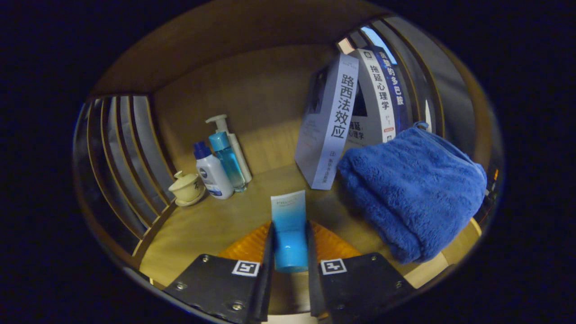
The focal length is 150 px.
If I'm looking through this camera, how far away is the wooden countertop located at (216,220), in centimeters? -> 20.7
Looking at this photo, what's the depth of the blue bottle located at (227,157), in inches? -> 10.3
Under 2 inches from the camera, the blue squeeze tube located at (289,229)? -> No
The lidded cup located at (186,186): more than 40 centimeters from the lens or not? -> No
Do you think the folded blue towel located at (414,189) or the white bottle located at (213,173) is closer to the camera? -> folded blue towel
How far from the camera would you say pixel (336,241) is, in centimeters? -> 9.5
